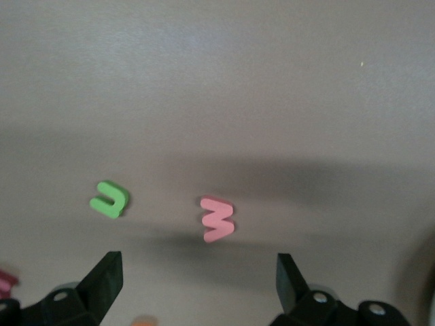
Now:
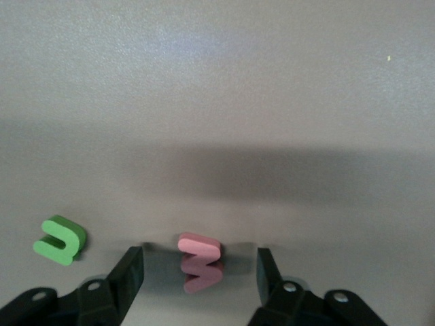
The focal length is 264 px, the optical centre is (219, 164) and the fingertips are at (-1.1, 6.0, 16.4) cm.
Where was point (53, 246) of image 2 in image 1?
[105, 203]
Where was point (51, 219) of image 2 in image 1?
[104, 181]
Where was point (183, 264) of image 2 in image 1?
[203, 218]
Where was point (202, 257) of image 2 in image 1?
[219, 214]
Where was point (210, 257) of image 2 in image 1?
[224, 214]
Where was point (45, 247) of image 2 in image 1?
[98, 203]
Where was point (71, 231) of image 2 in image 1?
[119, 191]
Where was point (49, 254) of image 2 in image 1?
[101, 209]
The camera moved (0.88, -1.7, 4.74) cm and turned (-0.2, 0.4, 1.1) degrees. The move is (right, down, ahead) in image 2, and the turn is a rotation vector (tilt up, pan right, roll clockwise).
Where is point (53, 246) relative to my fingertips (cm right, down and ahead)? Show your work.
Match in image 1: (105, 203)
Lens distortion: small
Corrected for the turn = (105, 203) rotated by (0.2, -0.4, -1.1) degrees = (104, 204)
Parallax in x = 104 - 53 = 51 px
Pixels from centre = 104 - 219 = -115 px
Depth = (focal length · move right - pixels from centre · move ahead) / parallax = (264 · 0.88 - (-115) · 4.74) / 51 = (232.32 - (-545.1)) / 51 = 777.42 / 51 = 15.2 cm
Right of the camera ≈ -9.7 cm
Down from the camera ≈ 4.8 cm
Offset = (right, down, depth) - fingertips = (-9.7, 4.8, 15.2) - (-1.1, 6.0, 16.4) = (-8.6, -1.2, -1.2) cm
Between the fingers? no
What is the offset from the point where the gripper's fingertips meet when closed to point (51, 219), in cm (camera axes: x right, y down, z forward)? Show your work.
Match in image 1: (104, 181)
Lens distortion: small
Corrected for the turn = (104, 181) rotated by (0.2, -0.4, -1.1) degrees = (102, 182)
Parallax in x = 102 - 51 = 51 px
Pixels from centre = 102 - 219 = -117 px
Depth = (focal length · move right - pixels from centre · move ahead) / parallax = (264 · 0.88 - (-117) · 4.74) / 51 = (232.32 - (-554.58)) / 51 = 786.9 / 51 = 15.4 cm
Right of the camera = (x - centre x) · depth / focal length = (51 - 219) · 15.4 / 264 = -9.8 cm
Down from the camera = (y - centre y) · depth / focal length = (219 - 164) · 15.4 / 264 = 3.2 cm
Offset = (right, down, depth) - fingertips = (-9.8, 3.2, 15.4) - (-1.1, 6.0, 16.4) = (-8.7, -2.8, -1.0) cm
Between the fingers? no
